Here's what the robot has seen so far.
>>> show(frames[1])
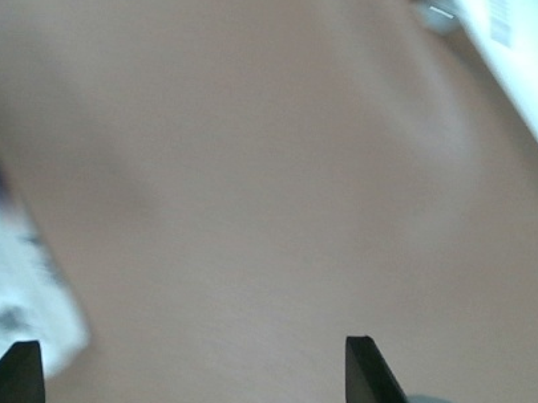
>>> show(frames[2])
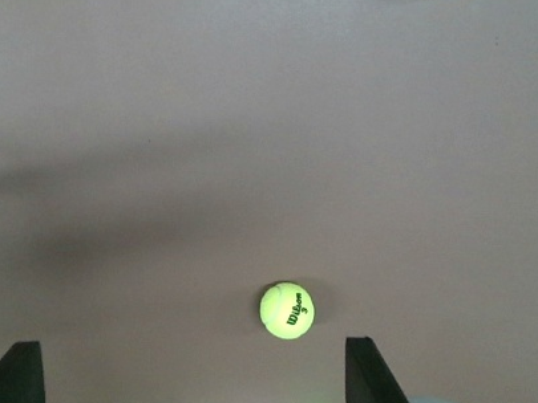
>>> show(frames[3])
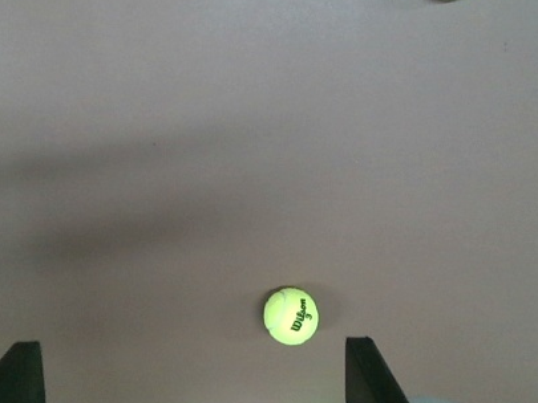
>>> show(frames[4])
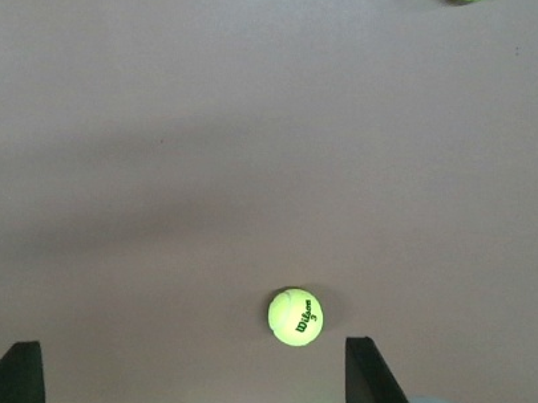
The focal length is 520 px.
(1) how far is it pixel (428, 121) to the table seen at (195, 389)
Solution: about 47.3 centimetres
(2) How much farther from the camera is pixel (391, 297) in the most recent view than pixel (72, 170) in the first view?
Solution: 35.4 centimetres
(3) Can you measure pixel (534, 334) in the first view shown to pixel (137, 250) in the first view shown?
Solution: about 33.2 centimetres
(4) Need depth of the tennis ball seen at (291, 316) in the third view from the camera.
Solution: about 63.9 centimetres
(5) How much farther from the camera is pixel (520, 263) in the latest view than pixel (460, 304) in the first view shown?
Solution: 26.1 centimetres
